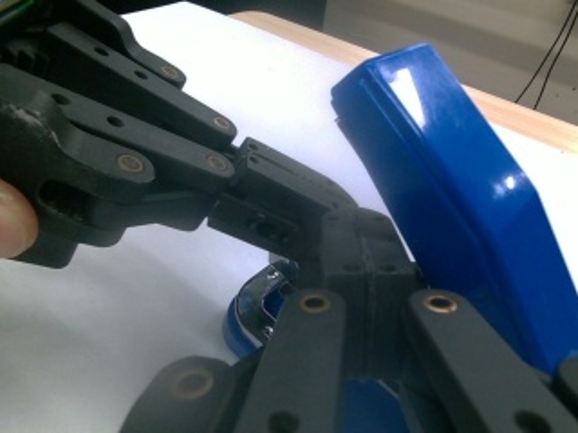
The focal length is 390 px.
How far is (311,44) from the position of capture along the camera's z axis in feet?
1.35

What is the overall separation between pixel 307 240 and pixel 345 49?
1.145ft

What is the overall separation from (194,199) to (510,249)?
69mm

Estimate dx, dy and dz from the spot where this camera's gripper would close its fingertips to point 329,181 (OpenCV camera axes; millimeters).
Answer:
(-4, -17, 10)

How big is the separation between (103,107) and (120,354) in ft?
0.29

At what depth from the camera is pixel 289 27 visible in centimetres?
44.9

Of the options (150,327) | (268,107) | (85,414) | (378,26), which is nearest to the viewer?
(85,414)

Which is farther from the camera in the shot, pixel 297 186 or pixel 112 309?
pixel 112 309

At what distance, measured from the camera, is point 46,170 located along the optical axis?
0.07m

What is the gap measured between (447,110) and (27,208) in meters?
0.08

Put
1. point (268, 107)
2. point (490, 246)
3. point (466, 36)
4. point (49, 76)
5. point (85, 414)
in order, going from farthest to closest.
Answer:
point (466, 36)
point (268, 107)
point (85, 414)
point (49, 76)
point (490, 246)

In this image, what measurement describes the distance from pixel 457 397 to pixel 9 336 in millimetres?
152

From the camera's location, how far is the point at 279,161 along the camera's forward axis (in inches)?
4.42

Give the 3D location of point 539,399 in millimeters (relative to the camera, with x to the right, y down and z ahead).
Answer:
(28, 21, 42)

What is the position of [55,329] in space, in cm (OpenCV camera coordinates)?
(-8.2, 4.0, 14.4)

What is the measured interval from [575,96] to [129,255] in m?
1.36

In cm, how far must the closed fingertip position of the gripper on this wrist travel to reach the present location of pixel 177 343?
7.3

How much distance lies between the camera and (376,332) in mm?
69

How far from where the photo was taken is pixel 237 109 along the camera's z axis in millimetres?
264

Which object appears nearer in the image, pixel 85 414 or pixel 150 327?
pixel 85 414

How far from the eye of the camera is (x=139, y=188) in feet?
0.26

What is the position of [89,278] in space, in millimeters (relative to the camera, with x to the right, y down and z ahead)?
(-78, 24, 160)

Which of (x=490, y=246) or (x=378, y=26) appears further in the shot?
(x=378, y=26)

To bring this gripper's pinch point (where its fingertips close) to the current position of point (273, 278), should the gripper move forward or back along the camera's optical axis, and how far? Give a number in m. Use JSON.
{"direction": "forward", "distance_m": 0.028}

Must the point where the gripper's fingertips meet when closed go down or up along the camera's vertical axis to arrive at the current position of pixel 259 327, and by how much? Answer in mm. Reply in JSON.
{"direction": "down", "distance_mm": 29}

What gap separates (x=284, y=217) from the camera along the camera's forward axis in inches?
4.27

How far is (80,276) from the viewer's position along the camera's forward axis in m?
0.16
